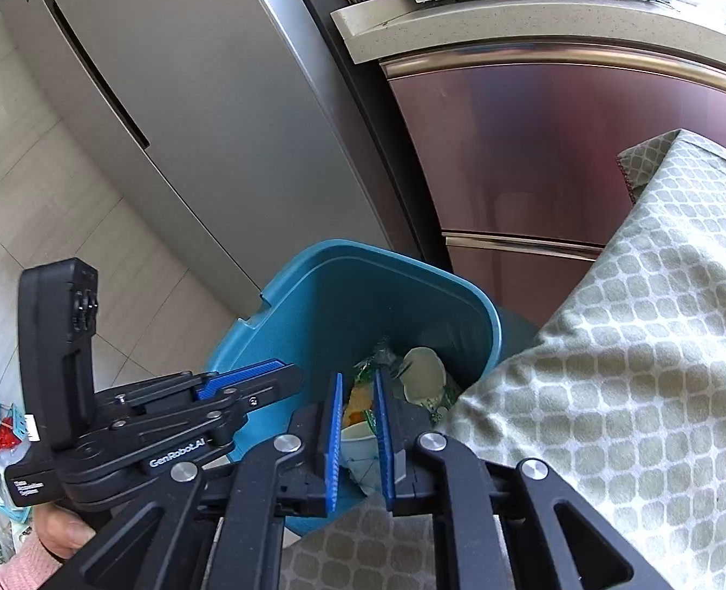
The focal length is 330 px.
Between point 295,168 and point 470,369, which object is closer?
point 470,369

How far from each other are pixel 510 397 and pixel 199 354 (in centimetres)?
138.8

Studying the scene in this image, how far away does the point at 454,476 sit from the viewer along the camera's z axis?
0.06 meters

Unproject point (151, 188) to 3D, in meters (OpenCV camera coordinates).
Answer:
(-0.574, -0.295, 0.742)

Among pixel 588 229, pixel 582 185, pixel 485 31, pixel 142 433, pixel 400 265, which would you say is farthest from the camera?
pixel 588 229

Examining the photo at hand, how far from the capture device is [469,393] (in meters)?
0.12

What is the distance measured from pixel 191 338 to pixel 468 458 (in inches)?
53.85

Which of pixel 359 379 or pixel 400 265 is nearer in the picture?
pixel 400 265

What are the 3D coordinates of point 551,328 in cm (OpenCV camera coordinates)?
(7.5, 1.3, 11.6)

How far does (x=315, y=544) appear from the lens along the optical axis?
96 mm

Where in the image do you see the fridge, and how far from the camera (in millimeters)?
(178,86), 400 millimeters

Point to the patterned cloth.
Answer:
(649, 357)

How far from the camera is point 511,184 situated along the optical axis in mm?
439

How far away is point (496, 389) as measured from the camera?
0.11m

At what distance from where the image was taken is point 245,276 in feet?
3.10

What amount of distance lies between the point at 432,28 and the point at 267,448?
0.43 m

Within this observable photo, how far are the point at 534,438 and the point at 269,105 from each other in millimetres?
461

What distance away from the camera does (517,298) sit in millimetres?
631

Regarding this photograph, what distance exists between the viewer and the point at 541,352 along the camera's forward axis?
4.29 inches
